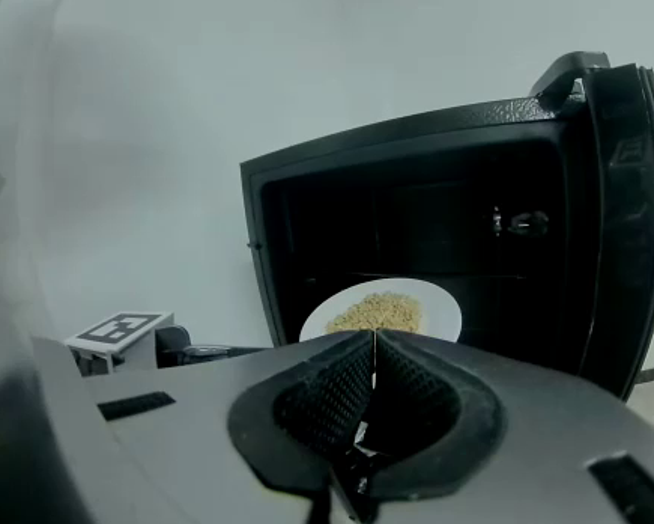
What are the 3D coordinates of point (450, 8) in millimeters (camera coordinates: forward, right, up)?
(453, 437, 974)

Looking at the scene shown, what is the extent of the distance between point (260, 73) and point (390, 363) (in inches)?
27.40

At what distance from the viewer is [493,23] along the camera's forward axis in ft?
1.301

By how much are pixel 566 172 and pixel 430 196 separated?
0.348m

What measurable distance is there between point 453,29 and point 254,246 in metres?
1.023

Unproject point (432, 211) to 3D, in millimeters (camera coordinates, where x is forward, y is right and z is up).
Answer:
(448, 227, 105)

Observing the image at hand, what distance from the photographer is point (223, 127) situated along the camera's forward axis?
1.461 ft

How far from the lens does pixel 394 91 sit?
2.303 feet

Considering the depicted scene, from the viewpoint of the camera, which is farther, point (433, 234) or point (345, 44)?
point (345, 44)

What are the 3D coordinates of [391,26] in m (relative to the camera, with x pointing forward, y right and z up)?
(0.599, 0.223, 0.959)

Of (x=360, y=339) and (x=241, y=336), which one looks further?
(x=241, y=336)

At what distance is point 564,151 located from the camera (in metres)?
0.098

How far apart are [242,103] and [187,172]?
8.87 inches

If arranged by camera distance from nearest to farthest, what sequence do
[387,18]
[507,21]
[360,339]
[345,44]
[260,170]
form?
[360,339] < [260,170] < [507,21] < [387,18] < [345,44]

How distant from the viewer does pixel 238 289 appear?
0.530 meters

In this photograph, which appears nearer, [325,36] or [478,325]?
[478,325]

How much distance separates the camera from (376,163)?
0.638 feet

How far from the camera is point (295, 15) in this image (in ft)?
1.673

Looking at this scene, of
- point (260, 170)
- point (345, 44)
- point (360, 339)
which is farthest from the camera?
point (345, 44)

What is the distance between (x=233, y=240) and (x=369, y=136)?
1.357 feet

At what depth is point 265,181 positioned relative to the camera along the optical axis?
27.7 centimetres

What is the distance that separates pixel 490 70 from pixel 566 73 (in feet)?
2.669

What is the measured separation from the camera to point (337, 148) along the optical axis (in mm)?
209
